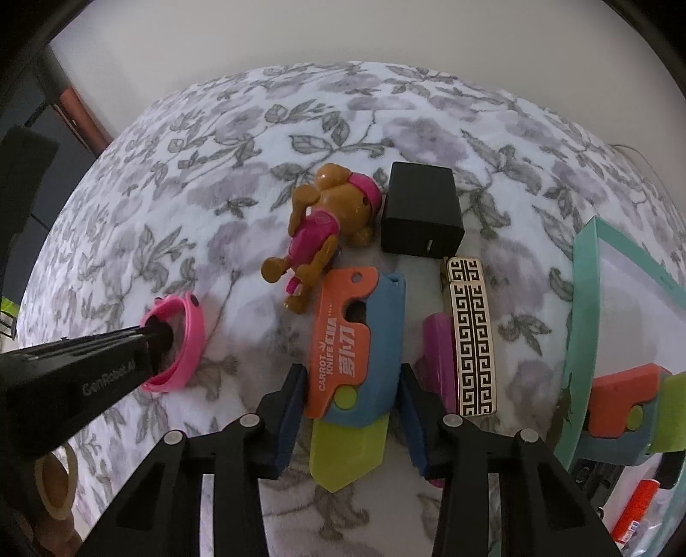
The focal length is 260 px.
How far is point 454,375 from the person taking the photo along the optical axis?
10.7 cm

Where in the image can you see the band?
(189, 339)

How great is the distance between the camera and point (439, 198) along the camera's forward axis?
12.6 centimetres

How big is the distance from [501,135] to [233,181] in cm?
24.4

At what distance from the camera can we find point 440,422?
2.92 inches

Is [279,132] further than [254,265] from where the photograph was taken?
Yes

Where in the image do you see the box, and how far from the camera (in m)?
[422, 214], 0.122 m

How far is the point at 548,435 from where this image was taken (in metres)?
0.099

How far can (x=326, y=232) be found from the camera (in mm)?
119

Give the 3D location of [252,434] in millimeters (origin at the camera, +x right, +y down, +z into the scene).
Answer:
(-29, 41, 69)

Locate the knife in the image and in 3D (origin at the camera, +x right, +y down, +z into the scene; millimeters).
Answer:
(356, 356), at (3, 22, 105)

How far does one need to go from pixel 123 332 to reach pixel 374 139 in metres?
0.221

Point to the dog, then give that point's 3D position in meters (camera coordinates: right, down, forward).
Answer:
(330, 223), at (-0.008, -0.037, 0.121)

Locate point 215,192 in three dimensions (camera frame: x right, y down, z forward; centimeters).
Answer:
(-11.1, -9.2, 18.8)

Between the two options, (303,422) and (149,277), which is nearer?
(303,422)

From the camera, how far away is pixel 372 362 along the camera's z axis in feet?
0.339

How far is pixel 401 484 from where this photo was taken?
0.105m

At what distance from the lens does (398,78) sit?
0.229 m

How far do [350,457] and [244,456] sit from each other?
0.166ft

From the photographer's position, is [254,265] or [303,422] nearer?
[303,422]

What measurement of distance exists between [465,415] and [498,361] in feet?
0.124

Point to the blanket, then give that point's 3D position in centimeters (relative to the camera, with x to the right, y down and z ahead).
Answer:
(428, 111), at (7.8, -18.3, 19.6)
